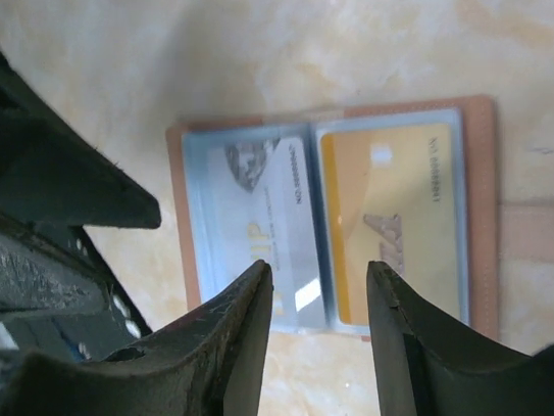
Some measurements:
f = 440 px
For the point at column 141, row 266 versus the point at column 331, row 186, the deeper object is the point at column 141, row 266.
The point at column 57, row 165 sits 183 millimeters from the camera.
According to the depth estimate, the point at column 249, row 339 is 103 millimeters from the camera.
